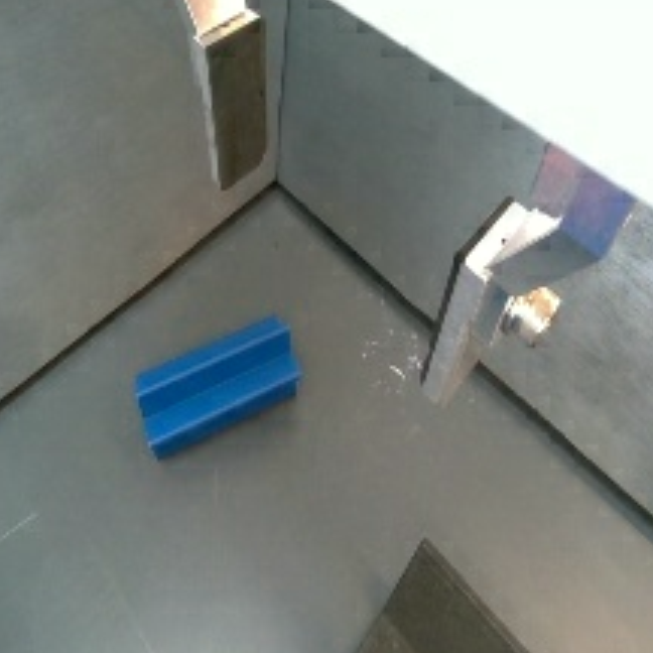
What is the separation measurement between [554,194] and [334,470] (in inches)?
9.06

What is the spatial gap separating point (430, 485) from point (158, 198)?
0.259 metres

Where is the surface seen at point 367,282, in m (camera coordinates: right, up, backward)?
(0.033, 0.026, -0.389)

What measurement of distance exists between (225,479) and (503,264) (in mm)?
233

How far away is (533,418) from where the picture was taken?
13.15 inches

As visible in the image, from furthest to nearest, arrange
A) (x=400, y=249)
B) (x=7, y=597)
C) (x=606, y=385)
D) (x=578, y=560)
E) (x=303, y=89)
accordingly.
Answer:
(x=303, y=89) → (x=400, y=249) → (x=606, y=385) → (x=578, y=560) → (x=7, y=597)

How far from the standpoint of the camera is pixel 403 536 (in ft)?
0.943

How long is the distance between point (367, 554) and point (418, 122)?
0.242m

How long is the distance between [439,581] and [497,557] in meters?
0.061

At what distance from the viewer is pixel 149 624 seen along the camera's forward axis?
254 millimetres

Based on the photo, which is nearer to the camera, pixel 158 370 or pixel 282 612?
pixel 282 612

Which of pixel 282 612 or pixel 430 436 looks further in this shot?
pixel 430 436

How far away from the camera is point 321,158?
1.349 ft

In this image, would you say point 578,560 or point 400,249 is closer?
point 578,560

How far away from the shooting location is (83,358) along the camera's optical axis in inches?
13.30

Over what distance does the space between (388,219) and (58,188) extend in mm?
245

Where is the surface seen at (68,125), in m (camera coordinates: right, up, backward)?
(-0.185, 0.108, -0.331)

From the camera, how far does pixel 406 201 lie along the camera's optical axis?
1.226ft

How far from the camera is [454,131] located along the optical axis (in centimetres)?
35.9

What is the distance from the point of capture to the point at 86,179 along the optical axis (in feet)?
1.109

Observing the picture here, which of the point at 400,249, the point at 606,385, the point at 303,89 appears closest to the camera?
the point at 606,385

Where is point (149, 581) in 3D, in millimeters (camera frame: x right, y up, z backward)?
(-103, -112, -265)

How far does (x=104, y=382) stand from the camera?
0.329 m
